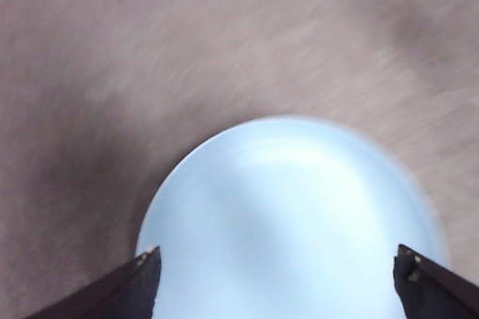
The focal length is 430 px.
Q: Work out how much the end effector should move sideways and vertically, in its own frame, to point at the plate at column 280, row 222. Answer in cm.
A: right 0.2 cm / down 6.7 cm
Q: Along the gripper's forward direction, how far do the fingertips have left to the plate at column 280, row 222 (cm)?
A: roughly 15.8 cm
